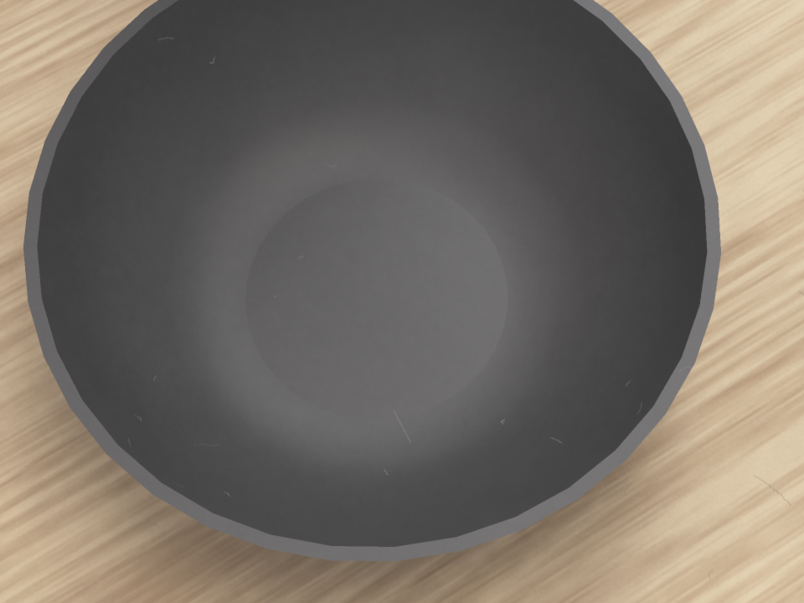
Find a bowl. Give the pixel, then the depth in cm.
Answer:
(372, 263), 43.7 cm

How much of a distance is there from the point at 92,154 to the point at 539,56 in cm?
10.7

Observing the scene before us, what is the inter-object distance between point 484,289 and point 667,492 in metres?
0.064

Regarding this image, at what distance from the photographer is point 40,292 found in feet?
1.283

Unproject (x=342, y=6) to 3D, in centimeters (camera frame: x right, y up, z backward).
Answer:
(-1.4, 7.1, -43.6)

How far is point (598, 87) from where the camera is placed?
1.392ft

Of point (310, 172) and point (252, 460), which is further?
point (310, 172)

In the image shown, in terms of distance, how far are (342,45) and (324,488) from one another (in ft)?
0.360

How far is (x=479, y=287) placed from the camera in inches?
17.09

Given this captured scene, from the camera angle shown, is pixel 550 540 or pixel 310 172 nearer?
pixel 550 540

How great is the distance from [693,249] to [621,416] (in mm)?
41

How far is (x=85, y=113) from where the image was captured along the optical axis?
1.352ft

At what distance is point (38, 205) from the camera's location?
0.399 m

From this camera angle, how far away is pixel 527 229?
1.440 feet

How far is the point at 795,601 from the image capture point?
16.04 inches

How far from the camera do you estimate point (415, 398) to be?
42.3 cm

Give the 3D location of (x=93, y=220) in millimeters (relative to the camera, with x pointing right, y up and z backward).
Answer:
(-70, 18, -416)
